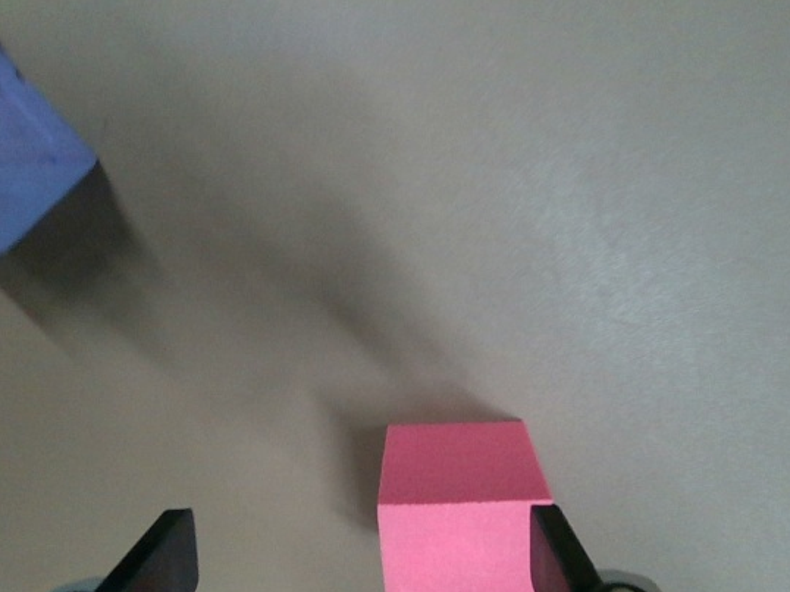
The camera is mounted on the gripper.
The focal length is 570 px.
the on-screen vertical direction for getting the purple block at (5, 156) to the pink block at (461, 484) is down
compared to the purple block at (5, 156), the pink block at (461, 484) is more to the right in this shot.
